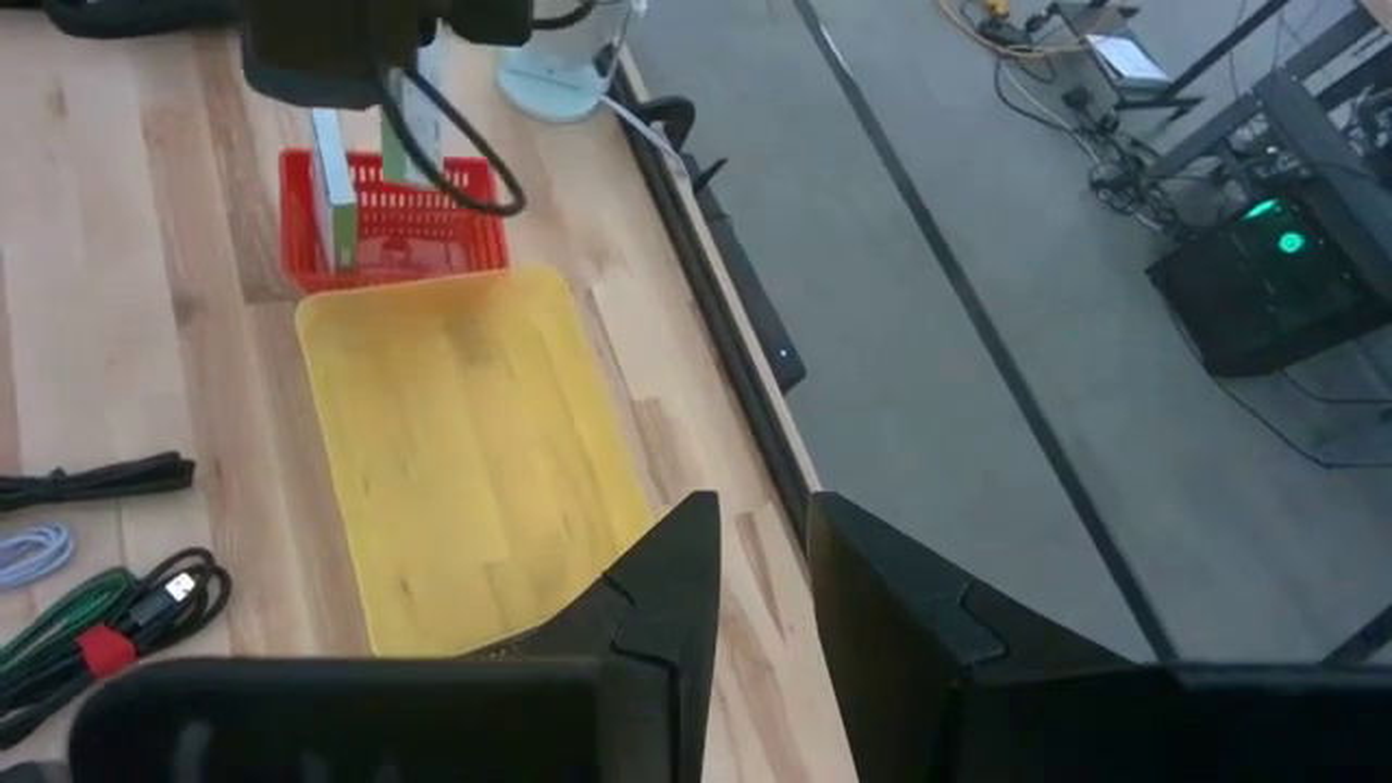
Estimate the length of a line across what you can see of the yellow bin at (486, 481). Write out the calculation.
True size ≈ 20.9 cm
Edge pixels: (336, 487), (616, 420)
Size in pixels = √((616 - 336)² + (487 - 420)²) = 288 px
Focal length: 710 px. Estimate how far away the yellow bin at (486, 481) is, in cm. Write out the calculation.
Distance from the camera = focal length · true size / size in pixels = 710 · 20.9 / 288 = 51.5 cm
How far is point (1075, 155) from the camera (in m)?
2.660
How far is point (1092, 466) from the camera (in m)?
1.994
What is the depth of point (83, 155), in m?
0.516
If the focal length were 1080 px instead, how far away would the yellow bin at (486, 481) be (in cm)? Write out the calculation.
Distance from the camera = focal length · true size / size in pixels = 1080 · 20.9 / 288 = 78.4 cm
